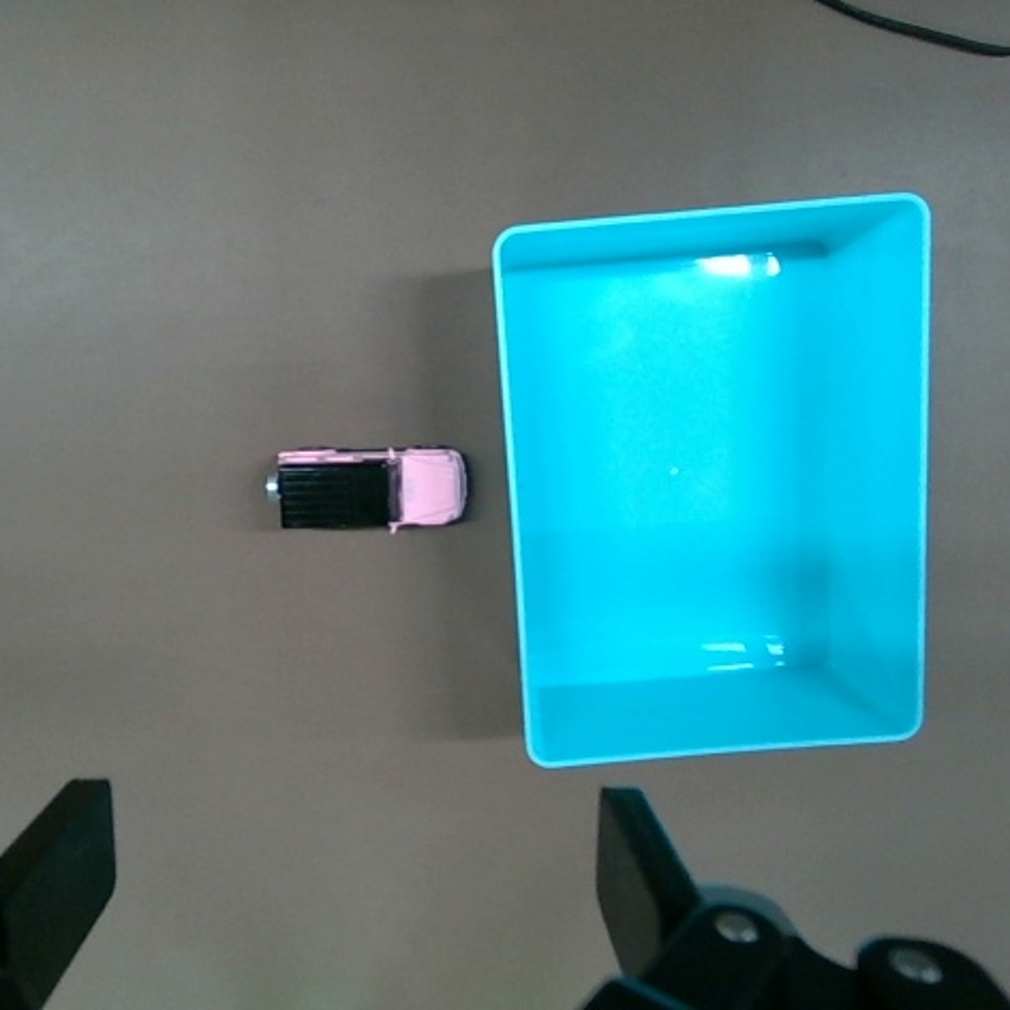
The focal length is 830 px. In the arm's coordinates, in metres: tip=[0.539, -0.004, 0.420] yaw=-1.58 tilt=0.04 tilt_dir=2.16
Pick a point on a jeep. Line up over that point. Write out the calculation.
Jeep: at (371, 488)
Going straight down, the gripper lands at: (414, 509)
Offset right in the image: about -0.027 m
Offset up in the image: about 0.016 m
Image right, in the arm's axes = (cos(yaw), sin(yaw)) = (cos(-1.58), sin(-1.58)) = (-0.009, -1.000)
Image up, in the arm's axes = (-sin(yaw), cos(yaw)) = (1.000, -0.009)
Move = offset right * image right + offset up * image up = -0.027 * (-0.009, -1.000) + 0.016 * (1.000, -0.009) = (0.016, 0.027) m
Goal = tip + move = (0.539, -0.004) + (0.016, 0.027) = (0.555, 0.023) m
Distance to move = sqrt(0.016^2 + 0.027^2) = 0.031 m
Lined up to begin with (within 0.02 m)? 0.031 >= 0.02, so no
